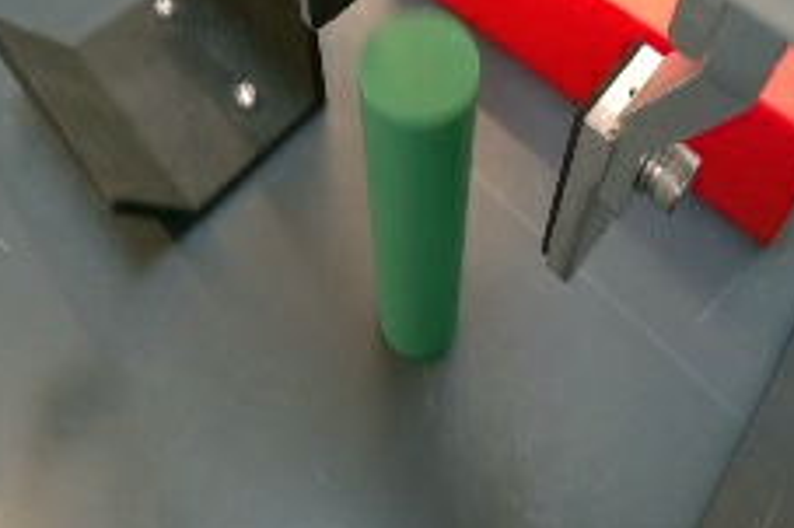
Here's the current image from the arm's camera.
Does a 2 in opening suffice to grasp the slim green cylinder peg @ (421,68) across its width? Yes.
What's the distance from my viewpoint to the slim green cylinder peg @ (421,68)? I'd say 14.3 cm.
